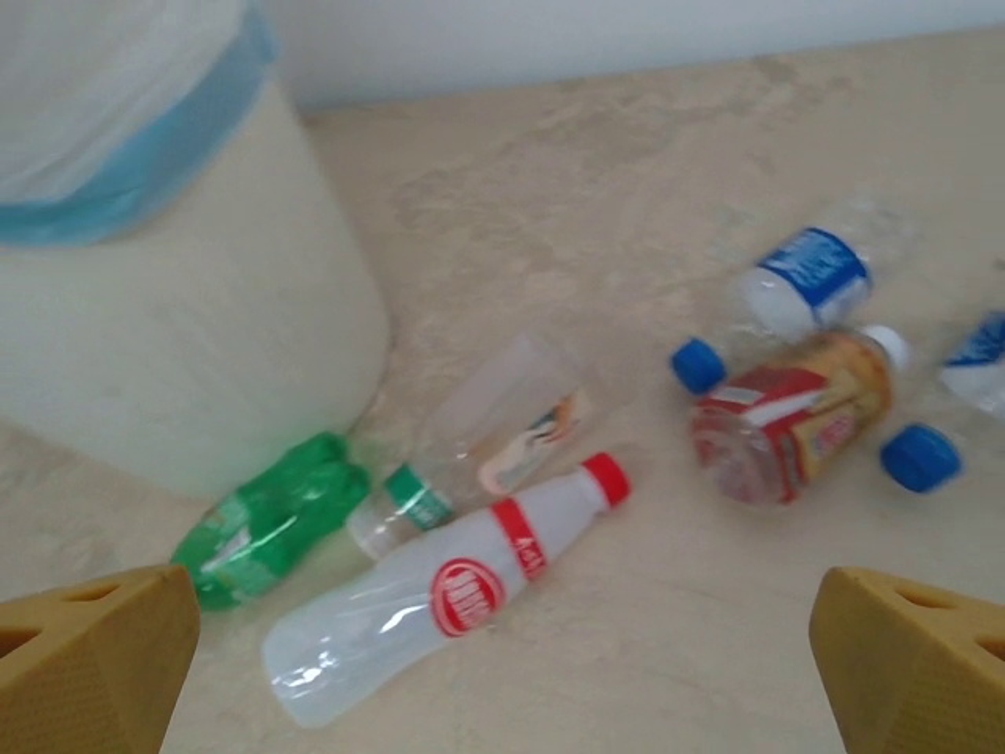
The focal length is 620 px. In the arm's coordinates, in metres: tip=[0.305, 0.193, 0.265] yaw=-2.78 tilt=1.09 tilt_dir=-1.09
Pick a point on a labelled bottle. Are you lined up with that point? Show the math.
Labelled bottle: at (437, 588)
Where the gripper would land if lowered straight down: (627, 735)
Gap right in the image ≈ -0.081 m
Gap up in the image ≈ 0.061 m
Image right, in the arm's axes = (cos(yaw), sin(yaw)) = (cos(-2.78), sin(-2.78)) = (-0.935, -0.354)
Image up, in the arm's axes = (-sin(yaw), cos(yaw)) = (0.354, -0.935)
Move = gap right × image right + gap up × image up = -0.081 × (-0.935, -0.354) + 0.061 × (0.354, -0.935) = (0.097, -0.028) m
Target = tip + move = (0.305, 0.193) + (0.097, -0.028) = (0.402, 0.165) m
Distance to move = √(0.097² + (-0.028)²) = 0.101 m
Lined up (within 0.02 m)? 0.101 ≥ 0.02, so no
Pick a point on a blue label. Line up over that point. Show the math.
Blue label: at (814, 259)
Where the gripper would land if lowered straight down: (627, 735)
Gap right in the image ≈ 0.133 m
Gap up in the image ≈ 0.225 m
Image right, in the arm's axes = (cos(yaw), sin(yaw)) = (cos(-2.78), sin(-2.78)) = (-0.935, -0.354)
Image up, in the arm's axes = (-sin(yaw), cos(yaw)) = (0.354, -0.935)
Move = gap right × image right + gap up × image up = 0.133 × (-0.935, -0.354) + 0.225 × (0.354, -0.935) = (-0.045, -0.257) m
Target = tip + move = (0.305, 0.193) + (-0.045, -0.257) = (0.260, -0.064) m
Distance to move = √((-0.045)² + (-0.257)²) = 0.261 m
Lined up already (within 0.02 m)? 0.261 ≥ 0.02, so no
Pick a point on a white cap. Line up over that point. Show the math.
White cap: at (899, 352)
Where the gripper would land if lowered straight down: (627, 735)
Gap right in the image ≈ 0.170 m
Gap up in the image ≈ 0.178 m
Image right, in the arm's axes = (cos(yaw), sin(yaw)) = (cos(-2.78), sin(-2.78)) = (-0.935, -0.354)
Image up, in the arm's axes = (-sin(yaw), cos(yaw)) = (0.354, -0.935)
Move = gap right × image right + gap up × image up = 0.170 × (-0.935, -0.354) + 0.178 × (0.354, -0.935) = (-0.096, -0.227) m
Target = tip + move = (0.305, 0.193) + (-0.096, -0.227) = (0.209, -0.034) m
Distance to move = √((-0.096)² + (-0.227)²) = 0.246 m
Lined up already (within 0.02 m)? 0.246 ≥ 0.02, so no
